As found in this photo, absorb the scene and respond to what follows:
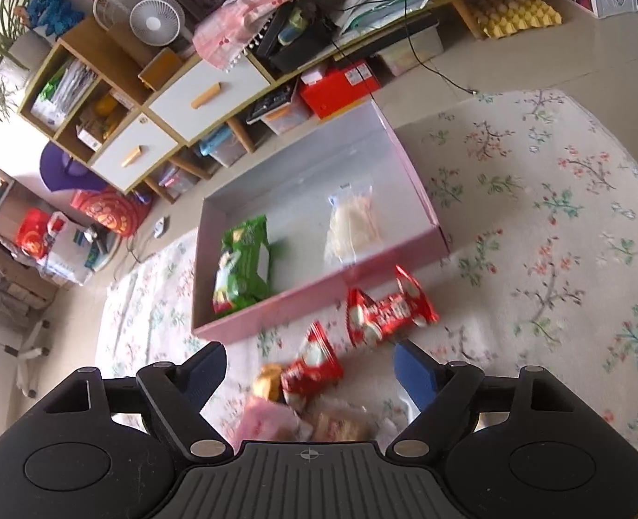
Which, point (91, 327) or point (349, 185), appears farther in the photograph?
point (91, 327)

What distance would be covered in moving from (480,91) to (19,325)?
298.0 cm

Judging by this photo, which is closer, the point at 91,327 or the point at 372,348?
the point at 372,348

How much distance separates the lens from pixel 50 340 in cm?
166.1

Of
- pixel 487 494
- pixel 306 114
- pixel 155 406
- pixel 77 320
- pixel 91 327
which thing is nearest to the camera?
pixel 487 494

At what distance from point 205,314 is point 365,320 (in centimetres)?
17.5

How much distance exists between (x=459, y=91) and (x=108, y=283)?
1.614 meters

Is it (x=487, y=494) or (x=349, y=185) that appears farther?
(x=349, y=185)

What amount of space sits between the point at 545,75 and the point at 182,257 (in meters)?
0.934

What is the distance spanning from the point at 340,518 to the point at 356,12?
101.4 cm

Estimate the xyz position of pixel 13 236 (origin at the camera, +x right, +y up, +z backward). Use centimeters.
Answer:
(-168.2, 13.6, -135.2)

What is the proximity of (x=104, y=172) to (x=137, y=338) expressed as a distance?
38.51 inches

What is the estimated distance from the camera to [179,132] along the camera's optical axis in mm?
1033

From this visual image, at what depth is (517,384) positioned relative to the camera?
0.247 ft

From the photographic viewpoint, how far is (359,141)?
388 mm

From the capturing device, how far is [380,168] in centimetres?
35.5

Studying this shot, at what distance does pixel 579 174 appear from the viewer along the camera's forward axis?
22.8cm

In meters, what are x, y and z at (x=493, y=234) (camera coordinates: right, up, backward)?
(0.141, 0.021, -0.255)

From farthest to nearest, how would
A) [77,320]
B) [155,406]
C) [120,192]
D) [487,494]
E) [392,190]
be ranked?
[77,320] > [120,192] > [392,190] > [155,406] > [487,494]

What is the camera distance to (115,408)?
0.250ft

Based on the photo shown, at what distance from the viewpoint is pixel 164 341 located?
41.0cm

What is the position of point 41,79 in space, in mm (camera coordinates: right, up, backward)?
(-925, 609, -759)

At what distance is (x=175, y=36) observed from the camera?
33.57 inches
